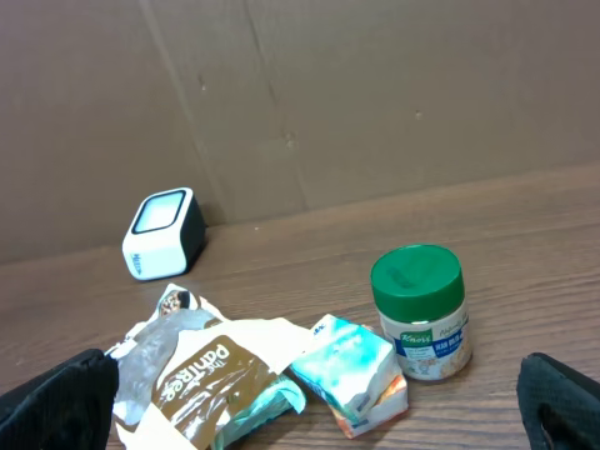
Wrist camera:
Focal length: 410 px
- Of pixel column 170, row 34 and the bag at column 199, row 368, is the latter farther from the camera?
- Nope.
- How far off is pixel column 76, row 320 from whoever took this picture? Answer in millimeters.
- Around 547 mm.
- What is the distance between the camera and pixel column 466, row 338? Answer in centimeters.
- Around 28.7 cm.
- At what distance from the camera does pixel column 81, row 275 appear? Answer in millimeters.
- Around 677 mm.
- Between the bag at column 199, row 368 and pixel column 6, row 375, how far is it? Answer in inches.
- Around 12.4 in.
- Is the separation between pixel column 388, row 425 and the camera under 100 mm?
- Nope.
